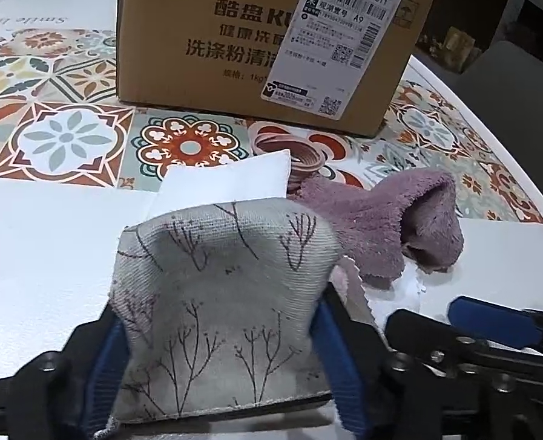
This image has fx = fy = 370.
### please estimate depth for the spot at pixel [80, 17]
Roughly 40.1 cm

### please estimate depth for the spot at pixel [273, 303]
Roughly 11.3 cm

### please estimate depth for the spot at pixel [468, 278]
Roughly 23.9 cm

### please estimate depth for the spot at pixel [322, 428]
Roughly 14.6 cm

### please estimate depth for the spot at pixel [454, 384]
Roughly 7.7 cm

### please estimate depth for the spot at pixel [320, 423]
Roughly 14.7 cm

